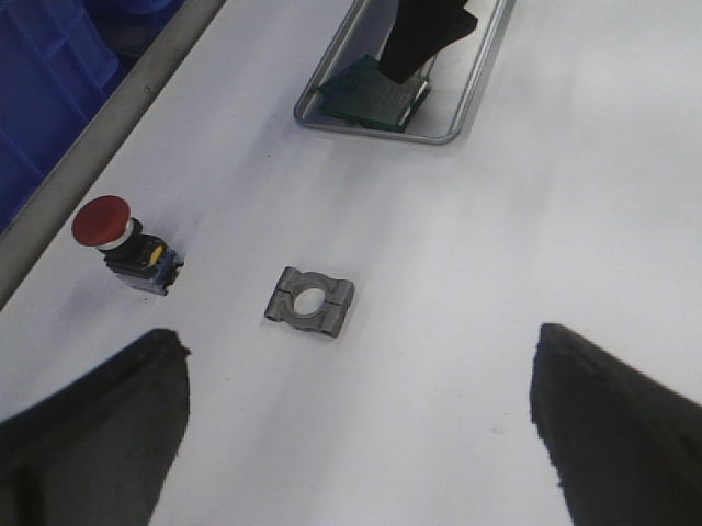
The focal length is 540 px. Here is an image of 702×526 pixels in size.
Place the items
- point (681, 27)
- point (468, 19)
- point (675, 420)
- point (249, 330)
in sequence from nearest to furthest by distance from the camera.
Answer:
point (675, 420)
point (468, 19)
point (249, 330)
point (681, 27)

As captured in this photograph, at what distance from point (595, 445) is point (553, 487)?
0.728 ft

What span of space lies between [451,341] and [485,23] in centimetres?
30.3

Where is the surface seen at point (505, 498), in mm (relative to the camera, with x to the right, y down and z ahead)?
(78, 133, 277)

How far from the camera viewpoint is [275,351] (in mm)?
351

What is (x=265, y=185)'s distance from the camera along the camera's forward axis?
436mm

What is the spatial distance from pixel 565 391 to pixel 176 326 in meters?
0.33

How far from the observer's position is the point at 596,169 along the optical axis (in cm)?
37.6

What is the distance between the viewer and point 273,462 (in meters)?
0.31

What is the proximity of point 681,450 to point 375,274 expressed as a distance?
30.1 centimetres

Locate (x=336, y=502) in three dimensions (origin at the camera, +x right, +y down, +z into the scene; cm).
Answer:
(-0.9, 14.3, 29.4)

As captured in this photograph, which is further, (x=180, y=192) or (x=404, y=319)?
(x=180, y=192)

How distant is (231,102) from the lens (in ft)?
1.65

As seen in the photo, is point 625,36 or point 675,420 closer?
point 675,420

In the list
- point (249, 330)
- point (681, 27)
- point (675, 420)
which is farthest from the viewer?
point (681, 27)

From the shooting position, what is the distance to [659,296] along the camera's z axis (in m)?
0.32

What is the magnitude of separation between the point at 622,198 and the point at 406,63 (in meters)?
0.17

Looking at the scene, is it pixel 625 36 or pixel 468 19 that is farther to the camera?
pixel 625 36

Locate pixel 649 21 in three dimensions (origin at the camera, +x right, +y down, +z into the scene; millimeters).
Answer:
(244, -178, 445)

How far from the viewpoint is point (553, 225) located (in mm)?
358

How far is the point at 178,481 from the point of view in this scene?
1.047ft

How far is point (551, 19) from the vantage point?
1.549ft
